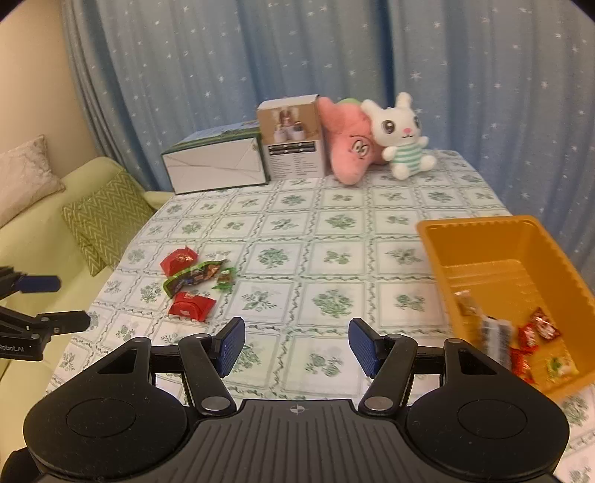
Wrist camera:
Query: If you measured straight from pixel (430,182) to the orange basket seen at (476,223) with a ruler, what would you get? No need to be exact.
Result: Roughly 0.25 meters.
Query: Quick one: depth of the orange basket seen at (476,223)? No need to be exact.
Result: Its depth is about 0.33 meters.
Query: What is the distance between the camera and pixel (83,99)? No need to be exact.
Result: Roughly 1.04 meters from the viewpoint.
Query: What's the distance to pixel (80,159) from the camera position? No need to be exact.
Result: Estimated at 1.20 meters.
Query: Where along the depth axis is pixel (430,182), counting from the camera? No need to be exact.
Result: Approximately 0.54 meters.
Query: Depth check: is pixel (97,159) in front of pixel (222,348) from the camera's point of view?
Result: no
